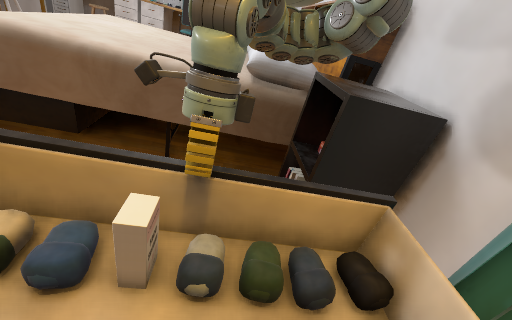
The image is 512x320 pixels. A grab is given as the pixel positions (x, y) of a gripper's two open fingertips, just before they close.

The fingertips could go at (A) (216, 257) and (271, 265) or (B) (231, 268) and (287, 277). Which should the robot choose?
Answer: B

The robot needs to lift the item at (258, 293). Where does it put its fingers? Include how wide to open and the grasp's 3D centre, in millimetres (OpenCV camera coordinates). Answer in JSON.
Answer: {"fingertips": [[234, 267], [285, 276]], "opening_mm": 79, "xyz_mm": [6, 168, 344]}

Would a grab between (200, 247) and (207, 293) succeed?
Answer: No

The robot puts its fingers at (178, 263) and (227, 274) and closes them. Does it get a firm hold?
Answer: Yes

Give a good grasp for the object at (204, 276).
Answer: [[175, 262], [228, 270]]

